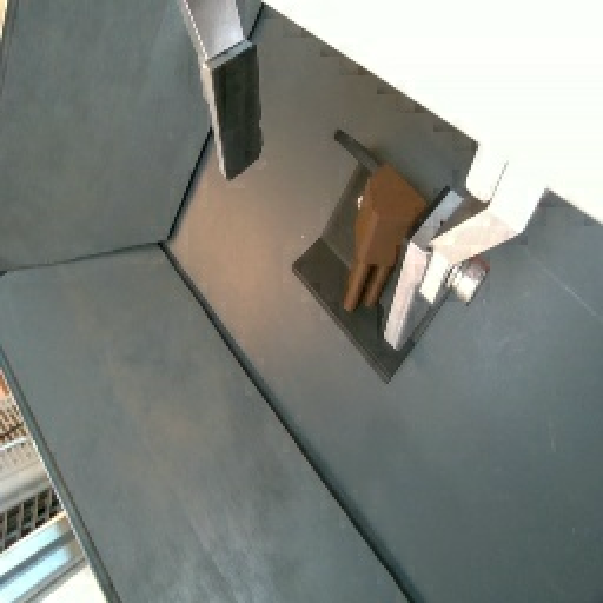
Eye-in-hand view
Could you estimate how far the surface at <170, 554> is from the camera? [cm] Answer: 35.5cm
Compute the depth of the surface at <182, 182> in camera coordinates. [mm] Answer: 444mm
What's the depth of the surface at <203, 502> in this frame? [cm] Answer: 37.2cm
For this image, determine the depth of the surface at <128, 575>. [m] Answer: 0.348m
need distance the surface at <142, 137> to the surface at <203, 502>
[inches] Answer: 12.1in
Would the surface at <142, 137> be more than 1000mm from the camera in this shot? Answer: No
